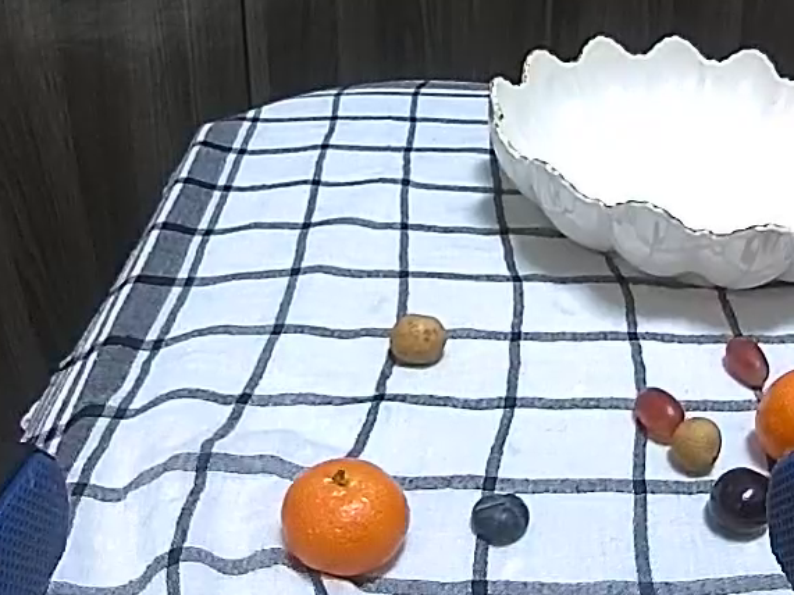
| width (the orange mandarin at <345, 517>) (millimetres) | 47 |
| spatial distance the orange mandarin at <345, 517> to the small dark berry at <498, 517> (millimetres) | 61 |
